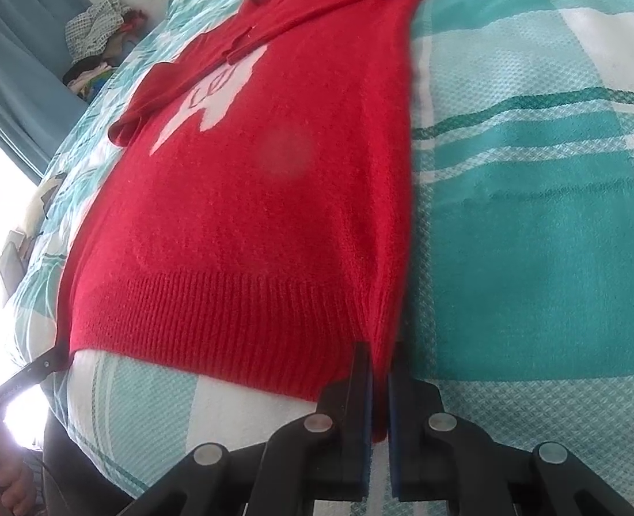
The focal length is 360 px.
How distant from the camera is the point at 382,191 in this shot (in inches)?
4.62

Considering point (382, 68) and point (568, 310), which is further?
point (382, 68)

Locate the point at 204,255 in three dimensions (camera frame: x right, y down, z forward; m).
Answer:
(-0.051, -0.001, 0.156)

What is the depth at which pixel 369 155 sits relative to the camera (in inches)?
5.10

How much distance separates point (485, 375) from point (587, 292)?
0.120ft

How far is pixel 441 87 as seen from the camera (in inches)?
5.05

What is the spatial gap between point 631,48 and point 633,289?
110 mm

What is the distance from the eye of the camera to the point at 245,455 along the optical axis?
68mm

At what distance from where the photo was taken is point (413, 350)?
0.329 ft

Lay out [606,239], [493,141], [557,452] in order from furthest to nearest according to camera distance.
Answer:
[493,141], [606,239], [557,452]

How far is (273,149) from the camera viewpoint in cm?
16.6

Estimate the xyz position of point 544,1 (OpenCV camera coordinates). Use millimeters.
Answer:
(113, -140, 124)

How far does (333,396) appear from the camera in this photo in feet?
0.276

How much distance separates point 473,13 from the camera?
14.6 centimetres

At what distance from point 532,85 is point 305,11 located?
0.231m

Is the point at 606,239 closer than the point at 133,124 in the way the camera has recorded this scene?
Yes

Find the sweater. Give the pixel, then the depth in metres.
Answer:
[270, 189], 0.151 metres

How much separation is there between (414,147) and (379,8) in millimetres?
155
